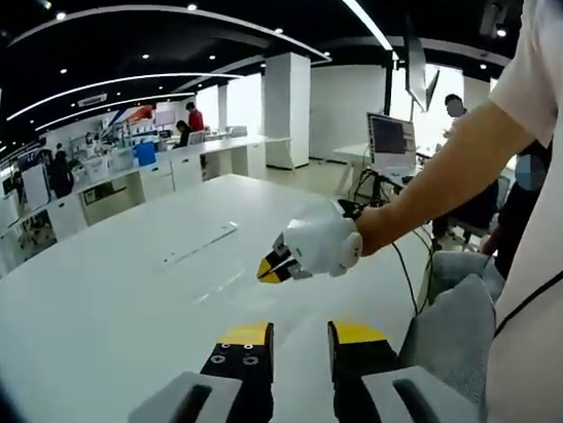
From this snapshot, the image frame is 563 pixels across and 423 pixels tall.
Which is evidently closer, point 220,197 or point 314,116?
point 220,197

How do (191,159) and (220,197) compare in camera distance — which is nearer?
(220,197)

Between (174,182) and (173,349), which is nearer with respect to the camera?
(173,349)

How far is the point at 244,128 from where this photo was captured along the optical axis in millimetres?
4821

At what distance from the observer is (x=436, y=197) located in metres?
0.225

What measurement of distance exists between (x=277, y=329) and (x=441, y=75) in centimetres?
498.4

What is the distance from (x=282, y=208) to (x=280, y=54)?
4482mm

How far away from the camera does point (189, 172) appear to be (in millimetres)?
2537

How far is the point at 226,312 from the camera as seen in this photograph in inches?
15.78

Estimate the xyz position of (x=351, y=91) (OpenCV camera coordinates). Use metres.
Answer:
(1.526, -2.751, 4.205)

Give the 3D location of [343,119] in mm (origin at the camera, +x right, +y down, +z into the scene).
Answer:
(1384, -2123, 4551)

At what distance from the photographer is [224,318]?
38.5 cm

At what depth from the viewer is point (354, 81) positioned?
4.080 meters

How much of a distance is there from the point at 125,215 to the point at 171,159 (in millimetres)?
1791

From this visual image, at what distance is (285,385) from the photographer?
0.842 feet

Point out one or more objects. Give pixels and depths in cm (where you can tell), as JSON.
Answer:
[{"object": "bag", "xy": [201, 244], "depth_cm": 63.4}, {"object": "white table", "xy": [86, 324]}, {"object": "monitor", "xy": [391, 139], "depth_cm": 86.5}]

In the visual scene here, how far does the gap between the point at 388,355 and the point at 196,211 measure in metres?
0.897

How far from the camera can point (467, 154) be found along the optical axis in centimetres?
18.2
